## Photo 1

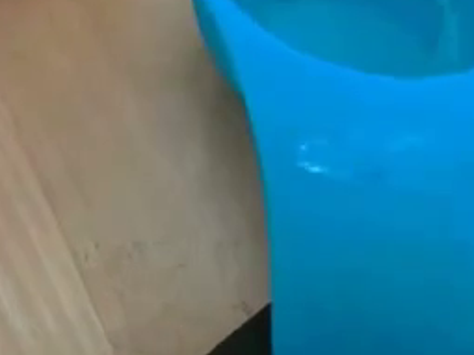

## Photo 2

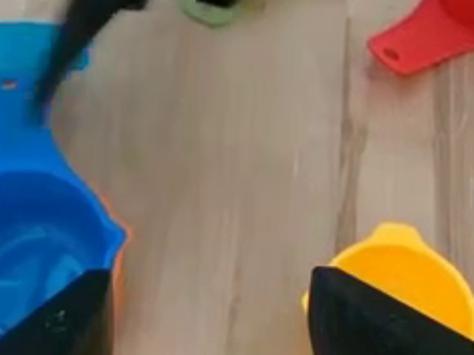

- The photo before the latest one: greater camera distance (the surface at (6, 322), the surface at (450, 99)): The surface at (6, 322).
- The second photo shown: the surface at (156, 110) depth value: 356 mm.
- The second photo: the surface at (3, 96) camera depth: 307 mm.
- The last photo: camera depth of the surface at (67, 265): 291 mm.
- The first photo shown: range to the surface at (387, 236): 77 mm.
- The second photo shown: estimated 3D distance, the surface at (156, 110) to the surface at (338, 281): 267 mm.
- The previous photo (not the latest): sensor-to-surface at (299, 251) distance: 78 mm.
